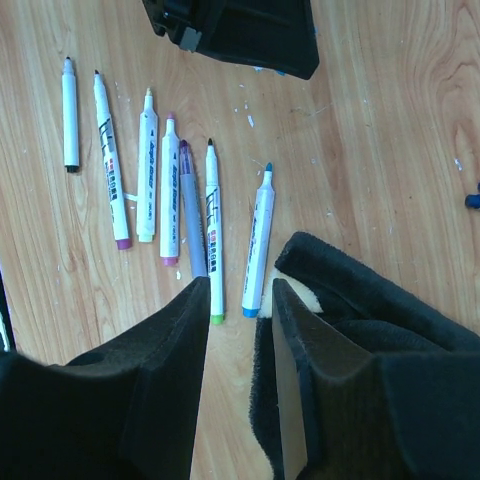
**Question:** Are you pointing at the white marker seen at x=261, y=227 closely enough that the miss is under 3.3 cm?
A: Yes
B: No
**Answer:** B

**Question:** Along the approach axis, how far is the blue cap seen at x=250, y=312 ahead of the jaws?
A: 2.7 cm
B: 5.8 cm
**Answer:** B

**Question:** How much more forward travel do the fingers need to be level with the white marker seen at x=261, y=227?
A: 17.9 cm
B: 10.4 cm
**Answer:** B

